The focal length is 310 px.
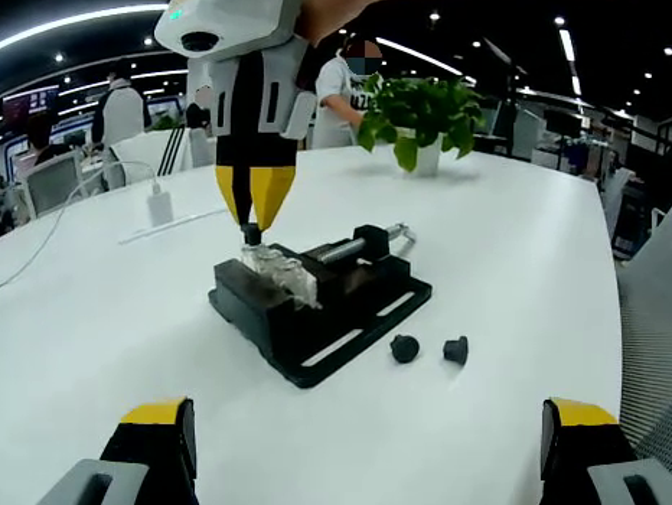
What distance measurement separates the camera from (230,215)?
0.48 meters

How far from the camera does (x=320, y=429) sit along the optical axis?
14.1 centimetres

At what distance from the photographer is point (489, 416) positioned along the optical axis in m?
0.14

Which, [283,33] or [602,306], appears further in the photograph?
[602,306]

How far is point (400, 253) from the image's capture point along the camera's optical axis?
13.37 inches

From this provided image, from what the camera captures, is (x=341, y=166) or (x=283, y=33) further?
(x=341, y=166)

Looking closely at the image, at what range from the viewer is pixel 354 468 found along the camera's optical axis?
0.12m

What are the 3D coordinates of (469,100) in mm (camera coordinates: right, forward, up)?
(337, 675, 406)

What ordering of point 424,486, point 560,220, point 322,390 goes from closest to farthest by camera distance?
point 424,486
point 322,390
point 560,220

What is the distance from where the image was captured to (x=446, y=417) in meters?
0.14

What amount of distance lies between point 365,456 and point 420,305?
0.14 m

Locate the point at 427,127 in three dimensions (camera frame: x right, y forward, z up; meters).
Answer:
(0.224, 0.701, 0.318)

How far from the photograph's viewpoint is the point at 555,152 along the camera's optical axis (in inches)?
151.81

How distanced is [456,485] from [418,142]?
738 millimetres

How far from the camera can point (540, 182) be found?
91.3cm

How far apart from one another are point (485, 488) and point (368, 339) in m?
0.12

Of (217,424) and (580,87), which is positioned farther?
(580,87)

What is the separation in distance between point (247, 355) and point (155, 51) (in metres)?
6.39

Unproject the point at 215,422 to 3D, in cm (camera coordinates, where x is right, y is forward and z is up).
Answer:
(-6.9, 14.2, -9.2)

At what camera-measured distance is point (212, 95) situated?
0.19m

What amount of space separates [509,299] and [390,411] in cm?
17.2

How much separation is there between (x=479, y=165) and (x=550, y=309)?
1094mm

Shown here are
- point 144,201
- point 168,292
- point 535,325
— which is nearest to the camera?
point 535,325
